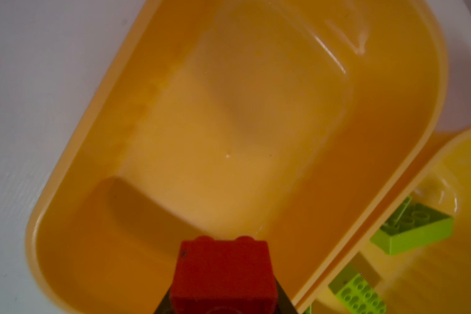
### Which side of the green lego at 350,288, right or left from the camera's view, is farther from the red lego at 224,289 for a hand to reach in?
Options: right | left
right

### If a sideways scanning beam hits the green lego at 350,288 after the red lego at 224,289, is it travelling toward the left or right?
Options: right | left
right

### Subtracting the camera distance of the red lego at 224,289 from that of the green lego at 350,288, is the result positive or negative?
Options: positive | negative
positive

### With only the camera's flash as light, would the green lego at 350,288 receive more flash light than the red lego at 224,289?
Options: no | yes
no

